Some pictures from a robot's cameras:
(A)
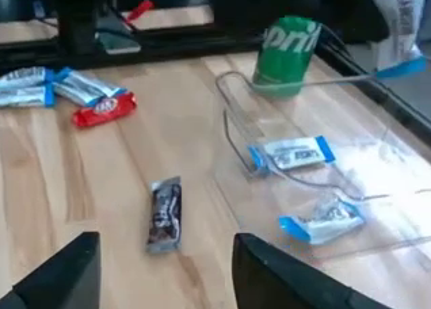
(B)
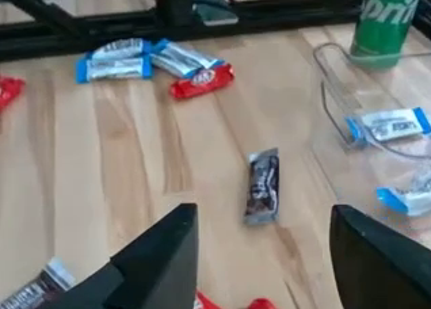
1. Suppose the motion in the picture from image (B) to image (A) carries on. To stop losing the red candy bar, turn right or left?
left
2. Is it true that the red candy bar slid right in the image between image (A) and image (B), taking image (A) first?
yes
